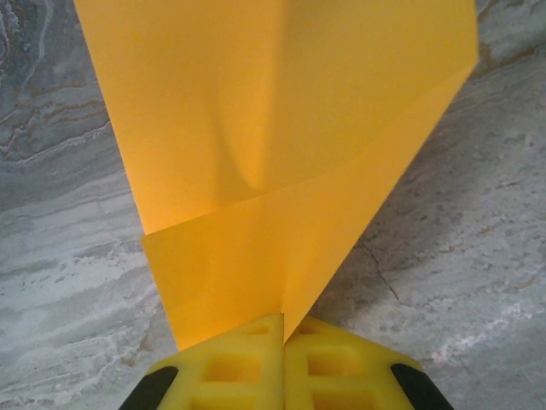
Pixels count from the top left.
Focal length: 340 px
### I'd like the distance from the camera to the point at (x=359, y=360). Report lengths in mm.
Roughly 67 millimetres.

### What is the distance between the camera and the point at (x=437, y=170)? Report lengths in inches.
About 3.6 inches from the camera.

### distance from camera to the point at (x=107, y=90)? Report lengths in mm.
That's 105 millimetres.

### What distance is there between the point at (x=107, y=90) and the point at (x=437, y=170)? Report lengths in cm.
Looks like 10.2 centimetres.

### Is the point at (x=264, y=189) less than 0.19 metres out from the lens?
Yes.

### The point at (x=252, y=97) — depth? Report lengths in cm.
9.5 centimetres from the camera.

